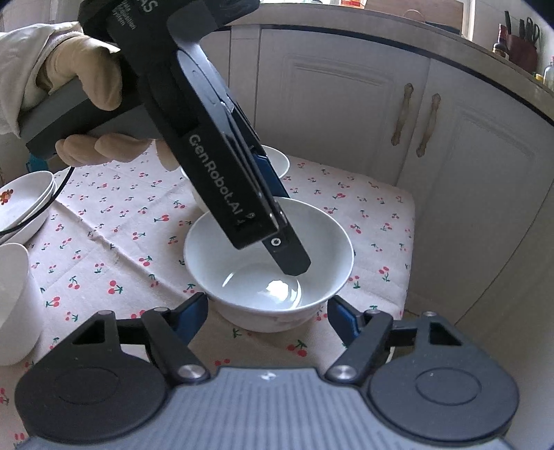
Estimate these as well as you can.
How much farther away does point 441,106 sit than the white bowl at 215,256 in cm?
20.7 centimeters.
How much farther away does point 229,49 sit than point 210,156 in cm?
43.2 centimeters.
How much farther away does point 281,92 sit than point 385,201 in cm?
22.7 centimeters.
How much farther away does point 404,114 sit than point 277,377 in cm?
37.7 centimeters.
If you measured straight from the white bowl at 215,256 to point 404,114 with a ruler, what would you get in cm?
48.8 centimeters.
